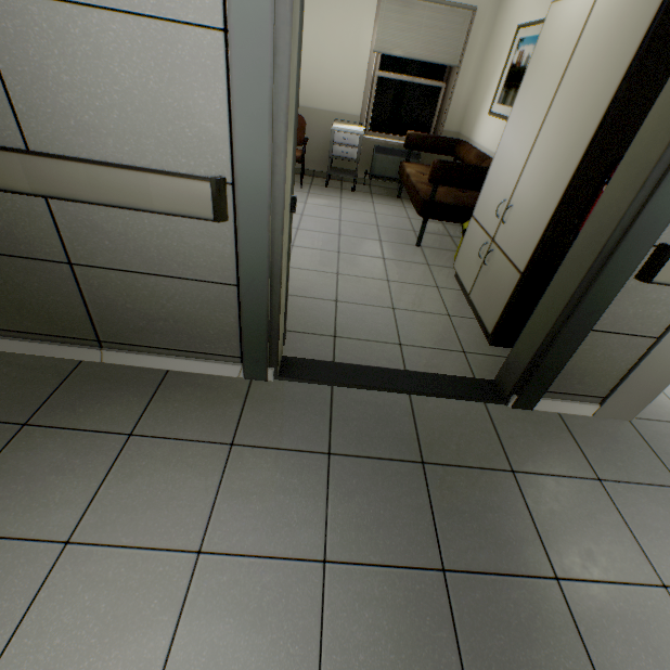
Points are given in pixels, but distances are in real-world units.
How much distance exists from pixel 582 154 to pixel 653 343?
1122mm

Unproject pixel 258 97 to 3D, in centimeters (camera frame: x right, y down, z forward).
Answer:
(-28, -86, 127)

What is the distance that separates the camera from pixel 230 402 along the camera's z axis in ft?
6.50

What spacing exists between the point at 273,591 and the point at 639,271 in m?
2.15

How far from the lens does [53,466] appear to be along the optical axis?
157 cm

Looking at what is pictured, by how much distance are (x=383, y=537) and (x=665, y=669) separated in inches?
43.5

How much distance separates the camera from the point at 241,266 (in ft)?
5.50

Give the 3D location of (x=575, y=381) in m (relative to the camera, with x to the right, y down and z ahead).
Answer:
(1.48, 0.29, 2.11)

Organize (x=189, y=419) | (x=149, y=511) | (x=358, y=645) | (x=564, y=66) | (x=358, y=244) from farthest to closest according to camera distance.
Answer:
(x=358, y=244)
(x=564, y=66)
(x=189, y=419)
(x=149, y=511)
(x=358, y=645)

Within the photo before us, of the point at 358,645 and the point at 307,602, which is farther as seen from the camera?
the point at 307,602

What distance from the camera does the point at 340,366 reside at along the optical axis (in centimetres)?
230

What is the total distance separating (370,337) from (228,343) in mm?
1089

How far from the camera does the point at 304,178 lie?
597 centimetres

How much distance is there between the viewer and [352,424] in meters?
1.97

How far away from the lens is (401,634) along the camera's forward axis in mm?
1245

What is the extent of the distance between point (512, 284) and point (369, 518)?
1852 mm

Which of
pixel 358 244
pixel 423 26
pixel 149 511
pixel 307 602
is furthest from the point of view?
pixel 423 26

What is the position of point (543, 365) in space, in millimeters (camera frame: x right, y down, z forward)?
(1221, 182, 2012)

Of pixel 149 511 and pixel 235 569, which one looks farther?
pixel 149 511

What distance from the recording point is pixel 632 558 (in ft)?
5.14

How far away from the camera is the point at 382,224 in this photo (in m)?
4.66

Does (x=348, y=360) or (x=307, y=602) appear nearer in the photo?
(x=307, y=602)

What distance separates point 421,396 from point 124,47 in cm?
214
